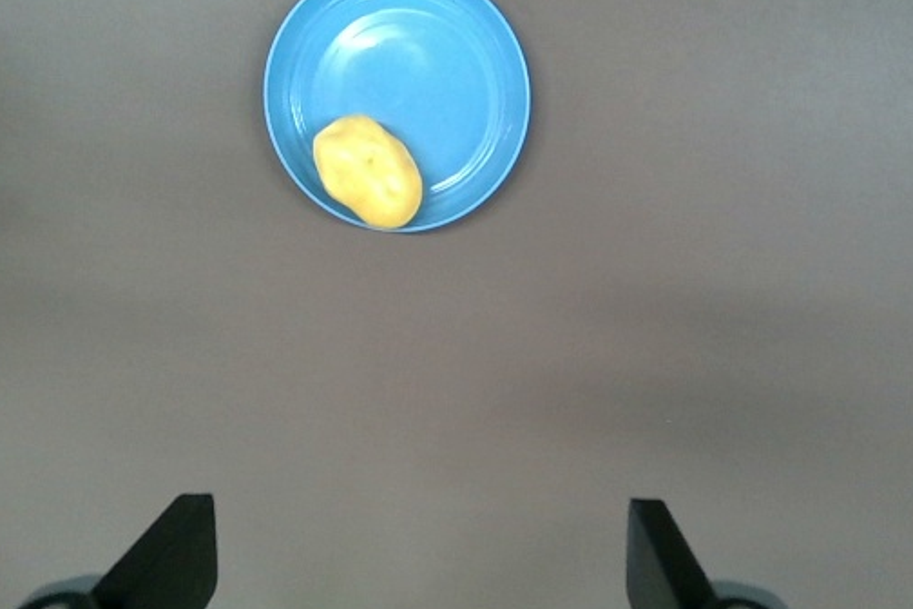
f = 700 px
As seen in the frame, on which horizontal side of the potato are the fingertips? right
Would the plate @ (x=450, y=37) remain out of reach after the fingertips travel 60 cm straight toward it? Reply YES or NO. NO.
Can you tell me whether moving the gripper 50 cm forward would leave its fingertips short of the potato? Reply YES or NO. NO.
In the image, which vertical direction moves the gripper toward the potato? up
